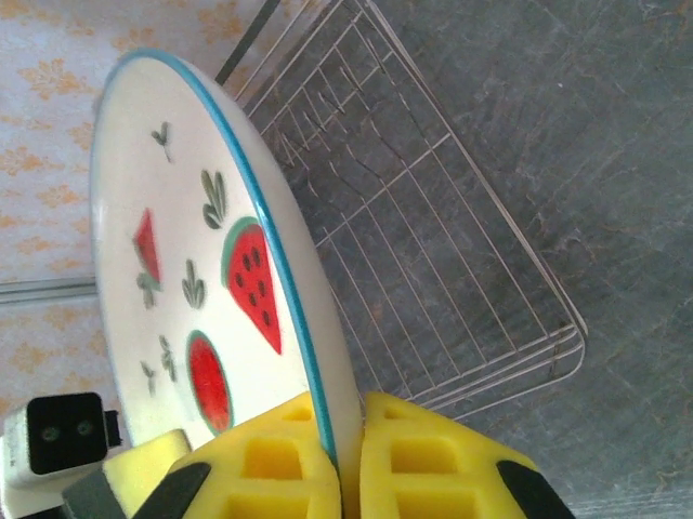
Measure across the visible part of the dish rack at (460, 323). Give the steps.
Physical size ≈ 47.9 cm
Opposite edges: (273, 46), (501, 401)
Size in the image = √((501 − 273)² + (401 − 46)²) = 422 px
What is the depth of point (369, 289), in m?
0.476
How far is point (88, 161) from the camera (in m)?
0.568
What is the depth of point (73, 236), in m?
0.708
